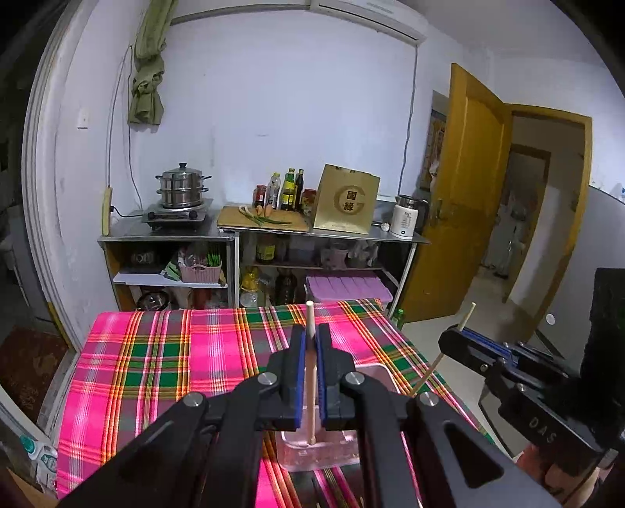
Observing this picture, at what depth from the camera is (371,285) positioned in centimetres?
156.2

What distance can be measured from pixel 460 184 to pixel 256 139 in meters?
1.33

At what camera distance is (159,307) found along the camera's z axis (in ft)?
4.04

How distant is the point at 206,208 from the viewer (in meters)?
1.10

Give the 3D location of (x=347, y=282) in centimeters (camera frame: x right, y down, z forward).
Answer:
(24.6, 8.7, 154.2)

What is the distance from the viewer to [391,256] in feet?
5.35

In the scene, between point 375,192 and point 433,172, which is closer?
point 375,192

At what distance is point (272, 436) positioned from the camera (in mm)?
305

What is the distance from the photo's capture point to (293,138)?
4.319 ft

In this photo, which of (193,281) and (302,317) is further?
(193,281)

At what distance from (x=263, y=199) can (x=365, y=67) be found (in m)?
1.15

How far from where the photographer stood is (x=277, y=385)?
74mm

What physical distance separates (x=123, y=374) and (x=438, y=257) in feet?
5.72

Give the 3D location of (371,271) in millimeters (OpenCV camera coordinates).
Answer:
(455, 21, 1708)

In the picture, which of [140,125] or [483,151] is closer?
[140,125]

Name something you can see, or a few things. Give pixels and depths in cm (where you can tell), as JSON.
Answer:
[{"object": "gold box", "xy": [345, 199], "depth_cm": 110.3}, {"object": "yellow door", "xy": [461, 187], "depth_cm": 130.0}, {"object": "clear pink plastic box", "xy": [320, 449]}, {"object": "cutting board", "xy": [236, 219], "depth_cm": 110.1}, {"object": "steamer pot", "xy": [181, 187], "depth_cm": 101.1}, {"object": "kettle", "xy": [406, 217], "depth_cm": 122.2}]

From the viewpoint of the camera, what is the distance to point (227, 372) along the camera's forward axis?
0.40 metres

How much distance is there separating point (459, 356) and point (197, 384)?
40.8 centimetres
